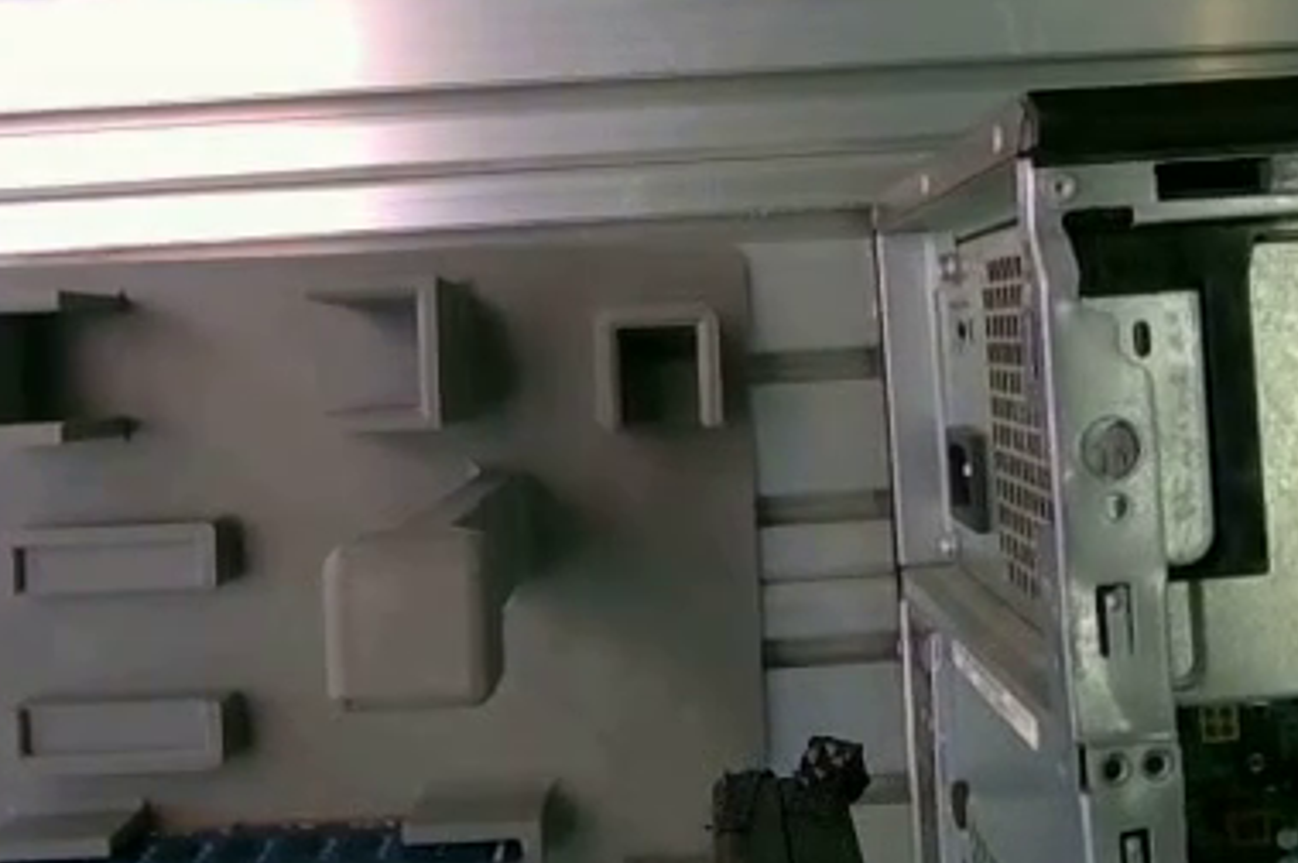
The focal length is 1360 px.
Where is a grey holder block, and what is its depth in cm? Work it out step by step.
Location: (419, 590)
Edges: (323, 590), (512, 590)
Size in pixels = 512 - 323 = 189 px
Physical size ≈ 3.3 cm
Distance from the camera = focal length * physical size / size in pixels = 1360 * 3.3 / 189 = 23.7 cm
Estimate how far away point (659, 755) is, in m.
0.372
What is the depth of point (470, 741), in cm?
37.0
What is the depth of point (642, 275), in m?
0.378
